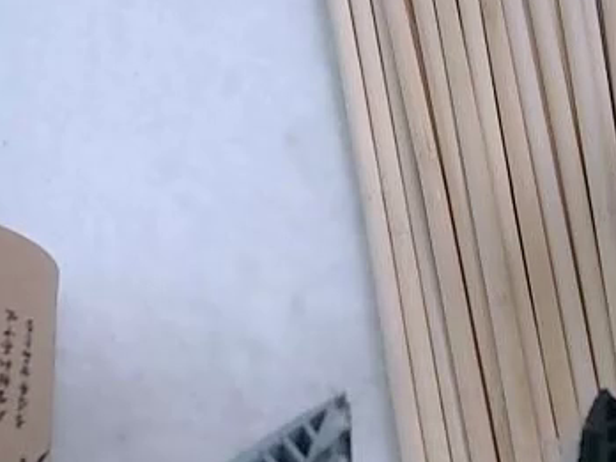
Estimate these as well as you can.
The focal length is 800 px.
What's the camera depth reading for the wooden chopsticks at (519, 204)? Answer: Roughly 189mm from the viewpoint.
Distance of the surface at (289, 454) from the lens? Answer: It's about 114mm away.
depth of the surface at (27, 105) Answer: Approximately 226mm.
For this photo, is the surface at (514, 321) or the surface at (269, 16) closer to the camera? Answer: The surface at (514, 321) is closest.
Is it the case that the surface at (101, 149) lies farther from the camera than the surface at (579, 344)? Answer: Yes.
